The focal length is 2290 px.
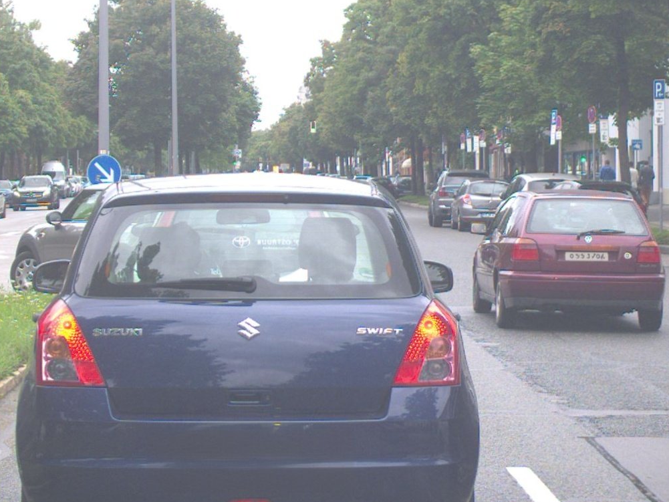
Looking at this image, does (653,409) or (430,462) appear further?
(653,409)

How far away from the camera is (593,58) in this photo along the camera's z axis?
5236 cm

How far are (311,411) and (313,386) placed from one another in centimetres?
9

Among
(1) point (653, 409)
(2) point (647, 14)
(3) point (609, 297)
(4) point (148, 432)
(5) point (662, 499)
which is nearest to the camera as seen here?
(4) point (148, 432)

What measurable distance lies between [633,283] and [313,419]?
1411cm

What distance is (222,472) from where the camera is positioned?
25.6 feet

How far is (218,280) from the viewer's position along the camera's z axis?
8.05 metres

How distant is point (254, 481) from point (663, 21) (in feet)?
151

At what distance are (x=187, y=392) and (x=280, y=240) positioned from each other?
0.61 metres

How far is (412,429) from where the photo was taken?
7.84 meters

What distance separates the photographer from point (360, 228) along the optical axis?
28.9 ft

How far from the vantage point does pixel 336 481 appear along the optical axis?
25.7ft

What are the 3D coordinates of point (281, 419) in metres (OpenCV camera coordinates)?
(-0.19, 0.57, 7.89)

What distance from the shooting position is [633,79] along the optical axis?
53091mm

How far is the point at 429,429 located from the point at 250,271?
92cm

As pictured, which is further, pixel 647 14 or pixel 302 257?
pixel 647 14

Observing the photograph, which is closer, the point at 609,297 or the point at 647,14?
the point at 609,297

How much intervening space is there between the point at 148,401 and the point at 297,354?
54cm

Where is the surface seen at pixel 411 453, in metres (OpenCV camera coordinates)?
(0.26, 0.69, 7.87)

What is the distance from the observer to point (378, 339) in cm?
800

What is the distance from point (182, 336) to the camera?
26.0 ft

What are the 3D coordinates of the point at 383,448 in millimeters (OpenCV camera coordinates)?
(170, 672, 7855)

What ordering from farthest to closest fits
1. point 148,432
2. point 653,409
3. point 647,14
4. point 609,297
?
point 647,14, point 609,297, point 653,409, point 148,432
